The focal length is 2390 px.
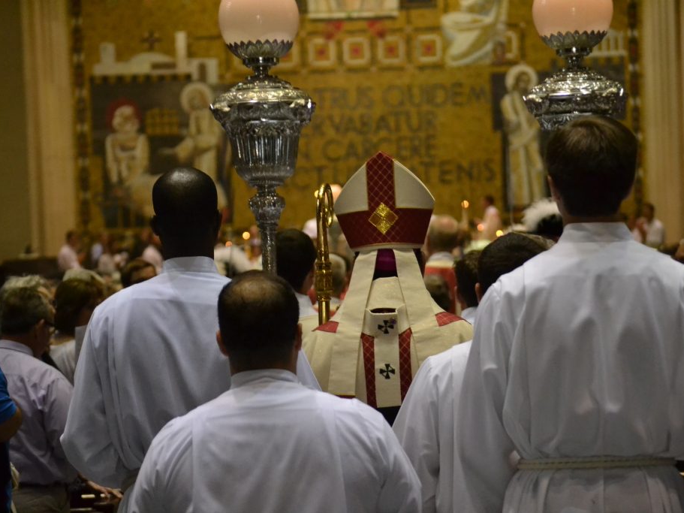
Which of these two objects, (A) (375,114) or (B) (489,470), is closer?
(B) (489,470)

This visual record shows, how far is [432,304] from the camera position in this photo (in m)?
8.96

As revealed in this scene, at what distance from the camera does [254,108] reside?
9.31 meters

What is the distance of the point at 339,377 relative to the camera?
8.73 metres

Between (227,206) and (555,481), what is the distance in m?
36.3

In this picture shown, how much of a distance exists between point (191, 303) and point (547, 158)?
1335mm

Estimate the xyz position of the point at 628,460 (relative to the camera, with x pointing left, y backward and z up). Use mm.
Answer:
(-704, -5886, -501)

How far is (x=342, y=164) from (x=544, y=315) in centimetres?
3664

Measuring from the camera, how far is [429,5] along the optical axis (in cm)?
4255

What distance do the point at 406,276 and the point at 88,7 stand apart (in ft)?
114

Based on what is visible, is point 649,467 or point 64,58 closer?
point 649,467

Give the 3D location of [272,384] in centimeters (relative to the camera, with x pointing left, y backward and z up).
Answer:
(16, -540, -29)

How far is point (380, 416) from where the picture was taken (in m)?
5.52

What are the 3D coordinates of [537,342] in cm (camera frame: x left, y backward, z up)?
(-48, -586, -21)

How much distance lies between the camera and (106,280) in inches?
1040

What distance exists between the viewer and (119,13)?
43028mm

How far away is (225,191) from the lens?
42.2 metres

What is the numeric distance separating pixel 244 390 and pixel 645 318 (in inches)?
42.0

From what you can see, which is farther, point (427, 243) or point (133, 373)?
point (427, 243)

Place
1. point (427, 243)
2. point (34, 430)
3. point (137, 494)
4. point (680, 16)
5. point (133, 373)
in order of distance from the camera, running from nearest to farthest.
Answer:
1. point (137, 494)
2. point (133, 373)
3. point (34, 430)
4. point (427, 243)
5. point (680, 16)

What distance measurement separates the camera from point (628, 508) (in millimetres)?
5820

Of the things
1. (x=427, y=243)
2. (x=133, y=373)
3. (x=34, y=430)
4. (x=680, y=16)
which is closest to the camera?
(x=133, y=373)

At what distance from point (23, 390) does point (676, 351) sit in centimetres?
463
